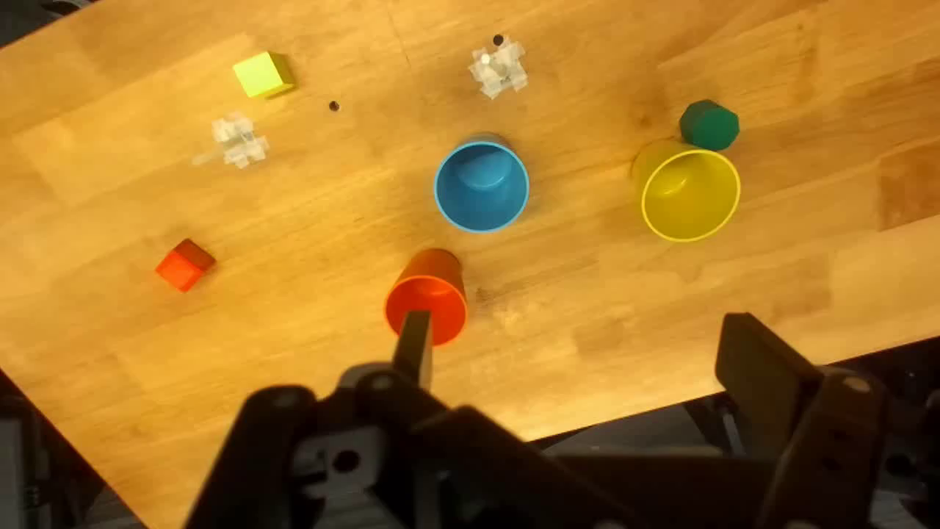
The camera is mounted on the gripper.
> Which way along the image's horizontal axis does the blue cup at pixel (482,186) need to go to meet the dark green cylinder? Reply with left or right.
right
> Does the yellow block at pixel (263,75) span less than 3.9 in in width?
yep
> Where the red block at pixel (184,265) is the reference, is the dark green cylinder right or left of it in the photo?
right
> Answer down or up: on screen, which way is the red block at pixel (184,265) from the dark green cylinder?
down
